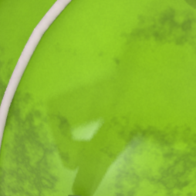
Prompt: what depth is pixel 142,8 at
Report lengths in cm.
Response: I'd estimate 7 centimetres.

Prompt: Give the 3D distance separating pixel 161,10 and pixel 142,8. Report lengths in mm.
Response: They're about 7 millimetres apart.

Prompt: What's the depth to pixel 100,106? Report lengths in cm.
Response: 9 centimetres, roughly.

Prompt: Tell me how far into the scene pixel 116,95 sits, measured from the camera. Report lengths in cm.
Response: Roughly 8 centimetres from the viewpoint.

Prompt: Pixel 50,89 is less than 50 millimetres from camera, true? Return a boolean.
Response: False

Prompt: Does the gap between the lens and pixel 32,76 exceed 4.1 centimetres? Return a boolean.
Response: True

